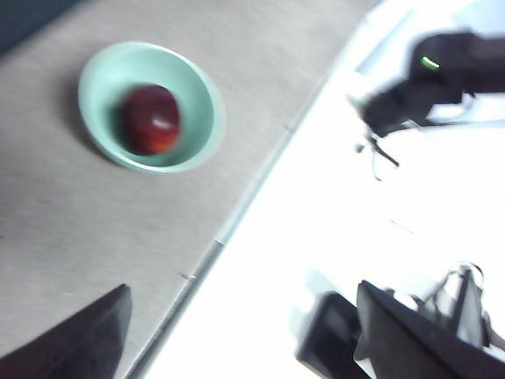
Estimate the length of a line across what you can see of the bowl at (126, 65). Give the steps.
True size ≈ 12.7 cm
Edges: (78, 99), (223, 116)
Size in the image = sqrt((223 - 78)^2 + (116 - 99)^2) = 146 px
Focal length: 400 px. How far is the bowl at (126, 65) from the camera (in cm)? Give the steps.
Distance from the camera = focal length * true size / size in the image = 400 * 12.7 / 146 = 34.8 cm
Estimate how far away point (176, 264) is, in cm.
37.9
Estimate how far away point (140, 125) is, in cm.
35.2
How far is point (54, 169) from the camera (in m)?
0.35
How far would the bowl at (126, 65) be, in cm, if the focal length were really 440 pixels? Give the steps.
Distance from the camera = focal length * true size / size in the image = 440 * 12.7 / 146 = 38.3 cm
